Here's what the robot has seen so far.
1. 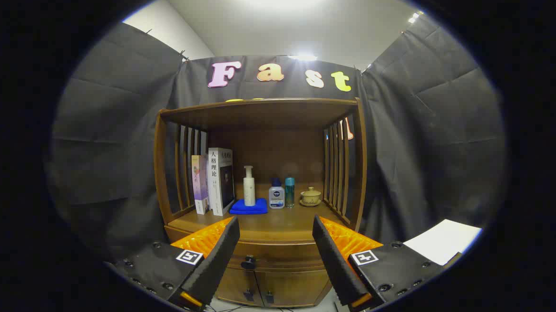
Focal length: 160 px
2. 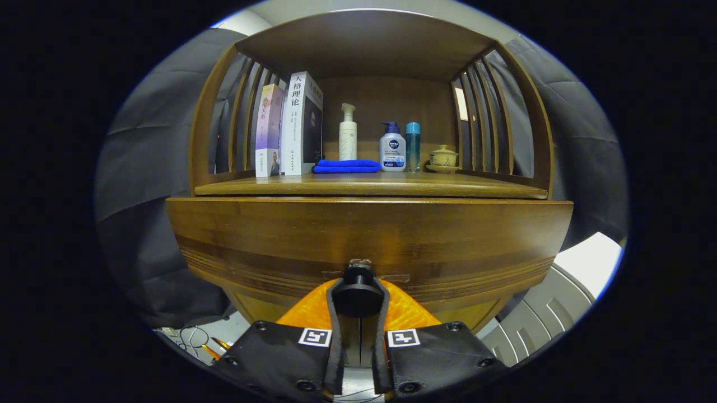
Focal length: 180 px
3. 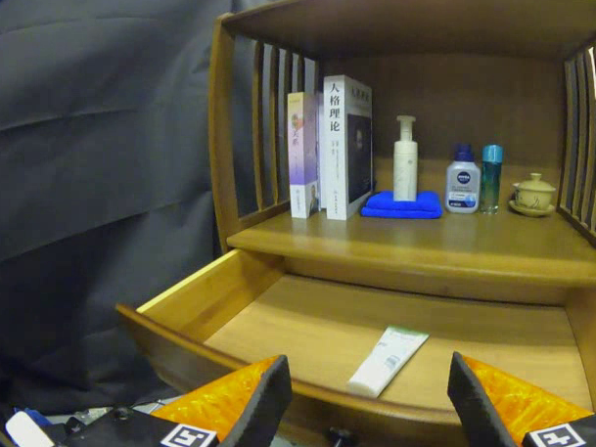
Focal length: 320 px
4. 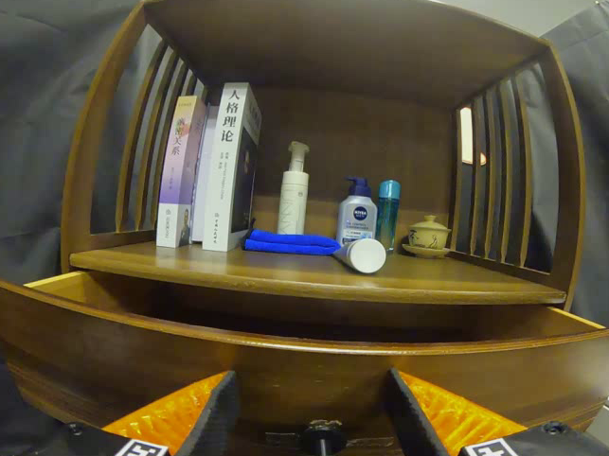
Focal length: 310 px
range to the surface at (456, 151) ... 58 cm
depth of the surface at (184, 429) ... 8 cm
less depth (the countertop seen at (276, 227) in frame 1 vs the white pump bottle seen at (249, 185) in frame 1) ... the countertop
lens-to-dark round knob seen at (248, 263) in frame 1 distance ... 29 cm
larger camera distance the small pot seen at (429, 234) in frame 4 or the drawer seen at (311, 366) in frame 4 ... the small pot
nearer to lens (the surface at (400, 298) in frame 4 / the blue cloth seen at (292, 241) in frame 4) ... the surface at (400, 298) in frame 4
